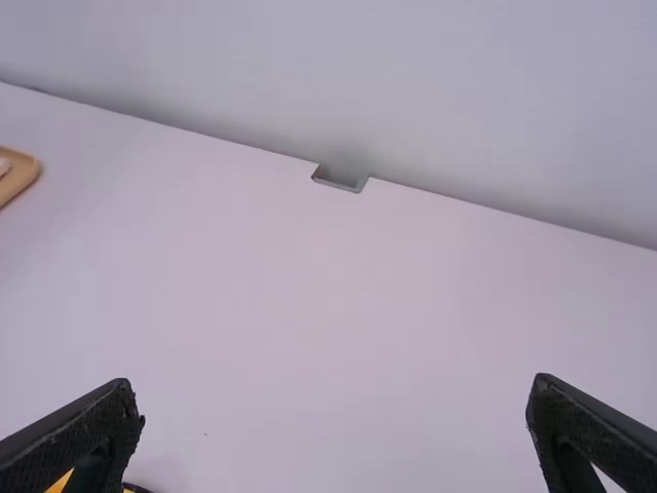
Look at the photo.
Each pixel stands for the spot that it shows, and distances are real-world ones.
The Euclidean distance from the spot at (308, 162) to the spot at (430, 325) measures 25.5 centimetres.
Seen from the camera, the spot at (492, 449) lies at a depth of 29.5 centimetres.
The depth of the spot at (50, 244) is 44.3 centimetres.
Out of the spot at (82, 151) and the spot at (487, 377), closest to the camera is the spot at (487, 377).
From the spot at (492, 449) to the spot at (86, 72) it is 70.2 centimetres.
